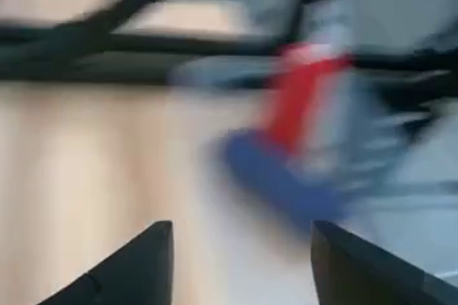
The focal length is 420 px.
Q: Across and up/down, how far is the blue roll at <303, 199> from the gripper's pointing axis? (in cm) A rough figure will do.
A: right: 6 cm and down: 8 cm
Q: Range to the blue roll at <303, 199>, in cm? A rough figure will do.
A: 33 cm
